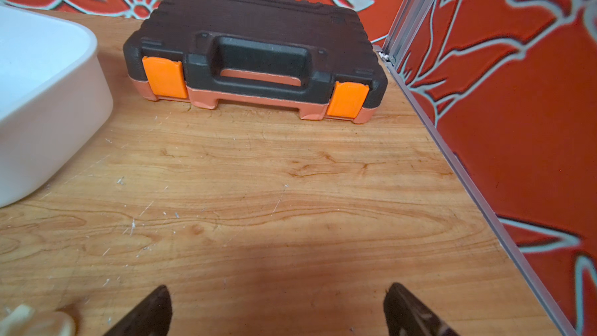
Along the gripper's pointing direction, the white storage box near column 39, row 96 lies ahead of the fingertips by 4 inches.
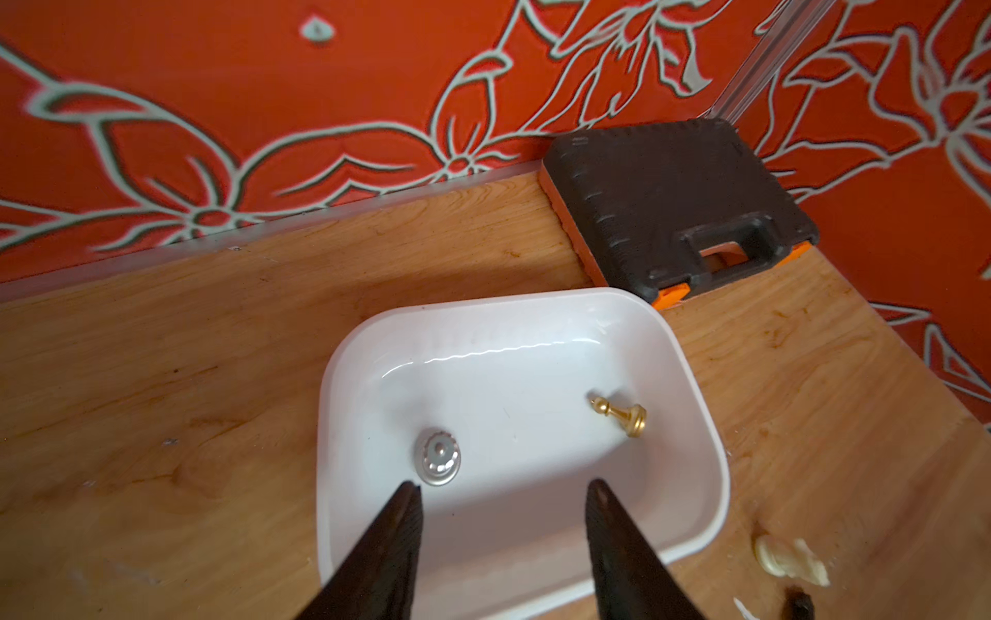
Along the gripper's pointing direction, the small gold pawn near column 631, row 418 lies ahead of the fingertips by 5 inches.
